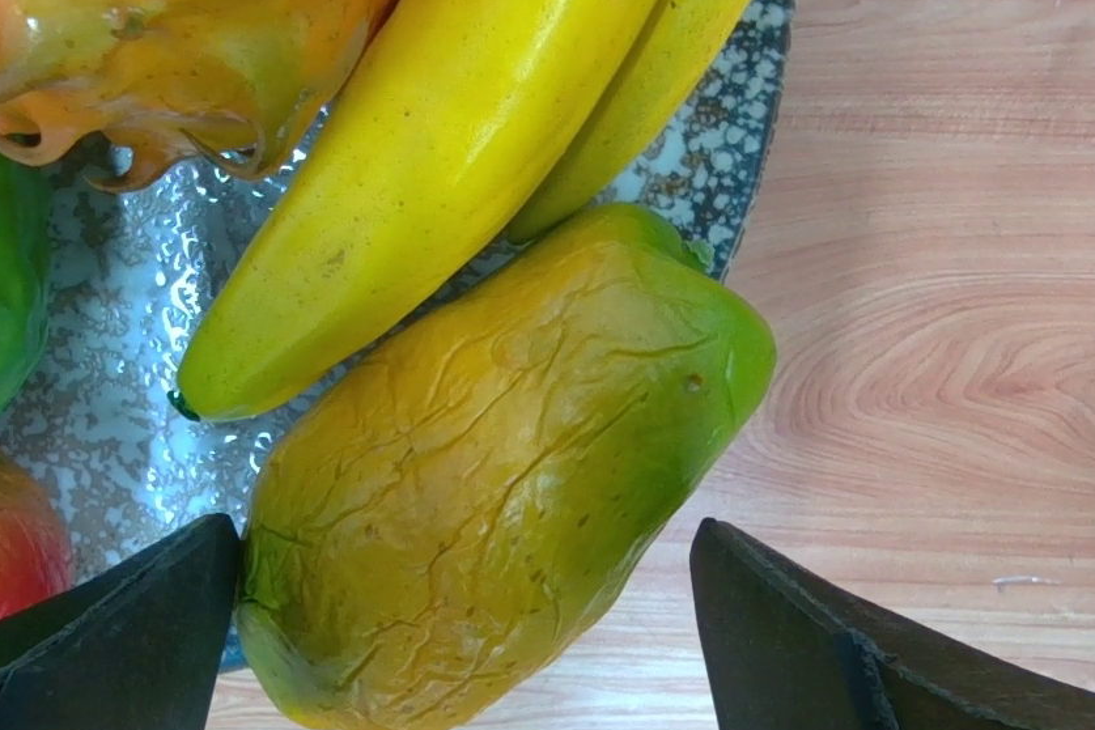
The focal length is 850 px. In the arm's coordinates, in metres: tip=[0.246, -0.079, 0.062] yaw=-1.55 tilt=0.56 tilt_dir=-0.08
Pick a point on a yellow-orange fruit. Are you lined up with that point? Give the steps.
Yellow-orange fruit: pixel (504, 475)
Where the gripper would land: (464, 541)
Offset right in the image ≈ 0.005 m
Offset up in the image ≈ 0.019 m
Image right, in the arm's axes = (cos(yaw), sin(yaw)) = (cos(-1.55), sin(-1.55)) = (0.021, -1.000)
Image up, in the arm's axes = (-sin(yaw), cos(yaw)) = (1.000, 0.021)
Move = offset right · image right + offset up · image up = 0.005 · (0.021, -1.000) + 0.019 · (1.000, 0.021) = (0.019, -0.005) m
New position = tip + move = (0.246, -0.079) + (0.019, -0.005) = (0.265, -0.084) m
Distance to move = √(0.019² + (-0.005)²) = 0.01965 m
Lined up (within 0.02 m)? 0.01965 < 0.02, so yes
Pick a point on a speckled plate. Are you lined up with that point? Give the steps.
Speckled plate: pixel (121, 444)
Where the gripper would land: (464, 541)
Offset right in the image ≈ -0.074 m
Offset up in the image ≈ 0.003 m
Image right, in the arm's axes = (cos(yaw), sin(yaw)) = (cos(-1.55), sin(-1.55)) = (0.021, -1.000)
Image up, in the arm's axes = (-sin(yaw), cos(yaw)) = (1.000, 0.021)
Move = offset right · image right + offset up · image up = -0.074 · (0.021, -1.000) + 0.003 · (1.000, 0.021) = (0.001, 0.074) m
New position = tip + move = (0.246, -0.079) + (0.001, 0.074) = (0.247, -0.005) m
Distance to move = √(0.001² + 0.074²) = 0.074 m
Lined up (within 0.02 m)? 0.074 ≥ 0.02, so no
